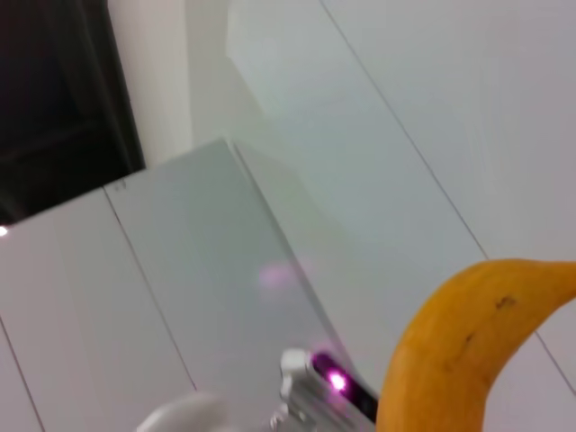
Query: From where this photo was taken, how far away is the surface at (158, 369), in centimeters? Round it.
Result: Its depth is about 134 cm.
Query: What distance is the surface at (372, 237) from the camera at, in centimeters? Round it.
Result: About 85 cm from the camera.
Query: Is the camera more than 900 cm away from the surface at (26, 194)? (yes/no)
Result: no
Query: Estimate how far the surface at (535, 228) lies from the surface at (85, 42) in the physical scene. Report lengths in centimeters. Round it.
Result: Approximately 280 cm.
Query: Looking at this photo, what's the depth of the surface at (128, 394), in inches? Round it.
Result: Looks like 52 in.
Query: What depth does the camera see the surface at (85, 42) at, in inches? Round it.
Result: The surface at (85, 42) sits about 111 in away.
